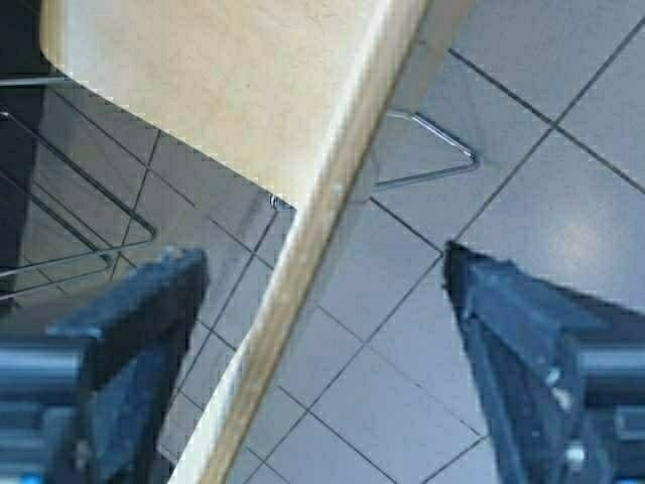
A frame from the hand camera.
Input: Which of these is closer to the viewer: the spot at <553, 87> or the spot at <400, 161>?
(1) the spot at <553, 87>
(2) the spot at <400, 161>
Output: 1
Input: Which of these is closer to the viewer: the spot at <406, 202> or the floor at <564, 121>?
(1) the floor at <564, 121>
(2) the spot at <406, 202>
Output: 1
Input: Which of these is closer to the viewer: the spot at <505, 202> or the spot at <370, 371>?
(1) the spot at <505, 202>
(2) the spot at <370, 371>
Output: 1
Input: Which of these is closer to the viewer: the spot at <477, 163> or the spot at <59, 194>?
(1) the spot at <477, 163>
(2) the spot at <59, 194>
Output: 1
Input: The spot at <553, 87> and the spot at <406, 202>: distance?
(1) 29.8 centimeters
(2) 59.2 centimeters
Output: 1
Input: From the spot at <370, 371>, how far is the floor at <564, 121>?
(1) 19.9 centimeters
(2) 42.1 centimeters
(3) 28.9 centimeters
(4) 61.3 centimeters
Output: 4
